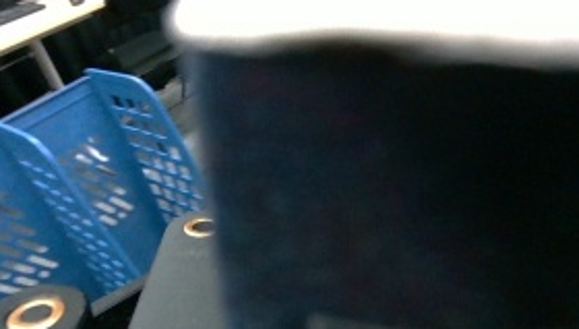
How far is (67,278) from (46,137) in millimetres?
122

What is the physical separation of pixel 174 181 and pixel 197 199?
0.085 feet

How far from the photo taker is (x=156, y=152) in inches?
14.66

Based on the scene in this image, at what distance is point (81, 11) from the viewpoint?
1.51 m

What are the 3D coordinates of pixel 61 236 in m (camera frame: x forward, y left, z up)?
(0.367, 0.189, -0.060)

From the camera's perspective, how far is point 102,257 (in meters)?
0.34

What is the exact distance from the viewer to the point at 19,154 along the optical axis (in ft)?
1.03

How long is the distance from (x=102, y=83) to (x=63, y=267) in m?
0.16

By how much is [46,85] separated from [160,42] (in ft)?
1.79

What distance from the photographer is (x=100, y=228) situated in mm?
299

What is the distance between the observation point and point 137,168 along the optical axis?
1.358ft

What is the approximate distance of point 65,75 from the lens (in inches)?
82.94

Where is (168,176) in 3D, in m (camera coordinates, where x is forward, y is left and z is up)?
(0.387, 0.105, -0.011)

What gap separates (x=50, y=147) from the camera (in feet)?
1.17

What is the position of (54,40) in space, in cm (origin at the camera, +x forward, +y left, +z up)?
(203.1, 107.2, 56.7)

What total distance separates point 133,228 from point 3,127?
159mm

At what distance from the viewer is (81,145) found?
374mm
